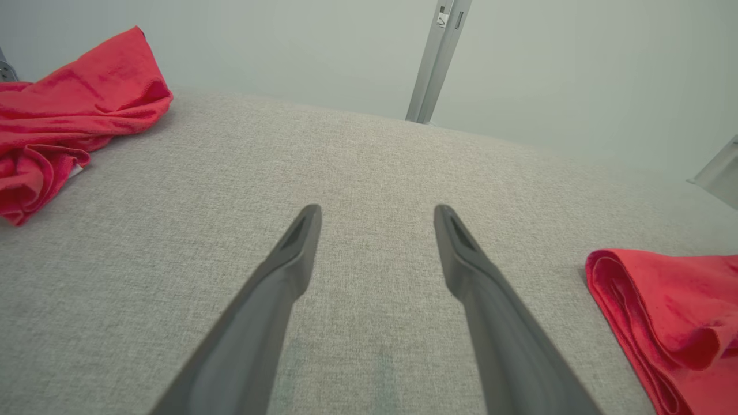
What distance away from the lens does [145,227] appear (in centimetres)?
18.1

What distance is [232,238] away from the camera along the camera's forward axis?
0.187 metres

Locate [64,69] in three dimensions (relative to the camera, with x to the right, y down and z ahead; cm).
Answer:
(-27.8, -11.8, 23.9)

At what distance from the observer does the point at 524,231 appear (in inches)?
9.67

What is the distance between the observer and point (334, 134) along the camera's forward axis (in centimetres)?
32.4

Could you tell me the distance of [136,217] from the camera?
0.186 m

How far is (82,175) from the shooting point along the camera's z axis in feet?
0.679

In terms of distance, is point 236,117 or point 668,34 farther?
point 668,34

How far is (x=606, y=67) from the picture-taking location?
2.180ft

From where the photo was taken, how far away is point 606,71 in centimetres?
66.9

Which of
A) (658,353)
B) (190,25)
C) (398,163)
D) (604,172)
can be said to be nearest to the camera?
(658,353)

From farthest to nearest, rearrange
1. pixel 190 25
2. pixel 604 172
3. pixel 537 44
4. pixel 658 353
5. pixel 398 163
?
pixel 537 44
pixel 190 25
pixel 604 172
pixel 398 163
pixel 658 353

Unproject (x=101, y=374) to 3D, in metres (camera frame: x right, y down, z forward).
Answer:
(-0.124, 0.083, 0.122)

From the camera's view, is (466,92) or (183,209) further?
(466,92)

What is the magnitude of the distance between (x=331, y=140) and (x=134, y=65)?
19.6 cm

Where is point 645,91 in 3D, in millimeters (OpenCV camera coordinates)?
(727, -278, 699)

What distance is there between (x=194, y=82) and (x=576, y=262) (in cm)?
80.3

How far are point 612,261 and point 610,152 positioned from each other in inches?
32.81

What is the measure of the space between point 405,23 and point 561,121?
0.504m

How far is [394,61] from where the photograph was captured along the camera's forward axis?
2.122ft

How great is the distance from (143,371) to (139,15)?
748mm

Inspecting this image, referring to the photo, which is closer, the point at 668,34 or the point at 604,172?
the point at 604,172

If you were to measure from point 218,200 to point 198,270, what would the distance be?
61mm
